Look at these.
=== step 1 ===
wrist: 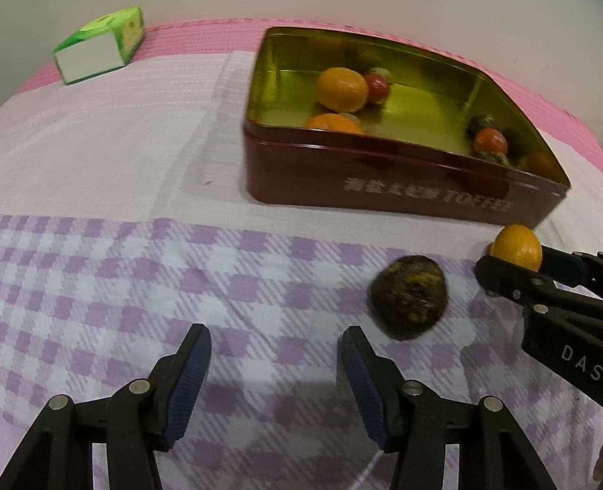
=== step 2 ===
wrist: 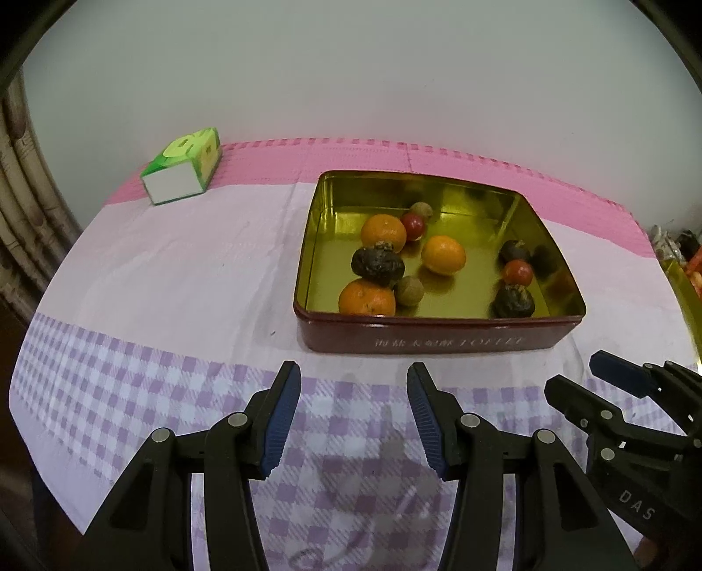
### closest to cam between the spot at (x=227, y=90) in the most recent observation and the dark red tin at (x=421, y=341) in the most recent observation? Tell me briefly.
Looks like the dark red tin at (x=421, y=341) in the most recent observation.

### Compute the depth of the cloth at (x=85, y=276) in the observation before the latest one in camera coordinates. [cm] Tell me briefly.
Roughly 12.5 centimeters.

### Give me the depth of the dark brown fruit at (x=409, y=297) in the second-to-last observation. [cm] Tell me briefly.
11.8 centimeters or so.

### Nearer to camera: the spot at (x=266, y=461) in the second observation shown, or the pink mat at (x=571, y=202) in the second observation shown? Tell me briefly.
The spot at (x=266, y=461) in the second observation shown is closer to the camera.

